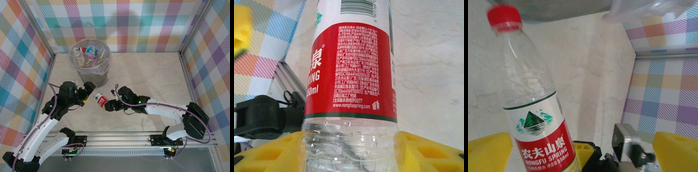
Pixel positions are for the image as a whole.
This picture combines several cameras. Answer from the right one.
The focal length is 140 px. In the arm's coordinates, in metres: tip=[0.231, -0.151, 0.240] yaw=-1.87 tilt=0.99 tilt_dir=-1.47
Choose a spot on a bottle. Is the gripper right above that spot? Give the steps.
Bottle: pixel (532, 107)
Going straight down, the gripper lands at: (513, 116)
Gap right in the picture ≈ 0.014 m
Gap up in the picture ≈ 0.008 m
Picture right, in the arm's axes = (cos(yaw), sin(yaw)) = (cos(-1.87), sin(-1.87)) = (-0.295, -0.956)
Picture up, in the arm's axes = (-sin(yaw), cos(yaw)) = (0.956, -0.295)
Move = gap right × picture right + gap up × picture up = 0.014 × (-0.295, -0.956) + 0.008 × (0.956, -0.295) = (0.004, -0.016) m
Goal = tip + move = (0.231, -0.151) + (0.004, -0.016) = (0.235, -0.167) m
Distance to move = √(0.004² + (-0.016)²) = 0.016 m
Lined up (within 0.02 m)? 0.016 < 0.02, so yes
